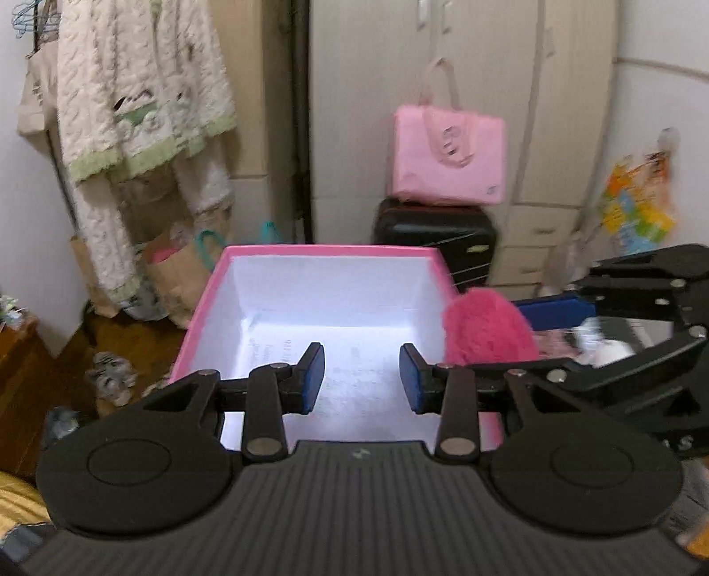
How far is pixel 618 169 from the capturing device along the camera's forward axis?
0.76 meters

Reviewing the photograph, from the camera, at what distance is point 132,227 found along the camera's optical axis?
108.4 centimetres

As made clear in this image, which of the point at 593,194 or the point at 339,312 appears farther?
the point at 593,194

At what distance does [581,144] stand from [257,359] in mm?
1225

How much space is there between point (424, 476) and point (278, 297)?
312 mm

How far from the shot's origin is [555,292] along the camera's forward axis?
121.1 cm

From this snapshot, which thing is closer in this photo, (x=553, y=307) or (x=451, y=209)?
(x=553, y=307)

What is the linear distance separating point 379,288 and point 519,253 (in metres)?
1.07

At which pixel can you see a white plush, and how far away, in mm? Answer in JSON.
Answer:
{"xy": [605, 350], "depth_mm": 268}

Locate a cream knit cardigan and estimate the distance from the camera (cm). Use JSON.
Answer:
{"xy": [128, 89], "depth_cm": 50.2}

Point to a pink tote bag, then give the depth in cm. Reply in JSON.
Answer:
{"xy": [447, 157], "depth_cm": 84.7}

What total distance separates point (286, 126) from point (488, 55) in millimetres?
740

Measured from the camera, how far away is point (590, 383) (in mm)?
86

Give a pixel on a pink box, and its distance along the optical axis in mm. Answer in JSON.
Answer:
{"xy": [325, 253], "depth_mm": 316}

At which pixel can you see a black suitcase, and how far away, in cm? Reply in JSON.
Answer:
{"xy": [436, 239], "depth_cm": 87.9}

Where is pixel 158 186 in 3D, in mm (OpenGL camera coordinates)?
(-731, 320, -1022)

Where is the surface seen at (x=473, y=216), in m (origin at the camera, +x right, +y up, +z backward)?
(0.329, 0.165, -0.905)

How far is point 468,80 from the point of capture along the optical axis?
2.682 ft

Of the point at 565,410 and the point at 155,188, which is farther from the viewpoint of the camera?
the point at 155,188

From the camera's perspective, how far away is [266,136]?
39.92 inches

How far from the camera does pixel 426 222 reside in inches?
34.82

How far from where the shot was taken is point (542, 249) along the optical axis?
3.942 ft
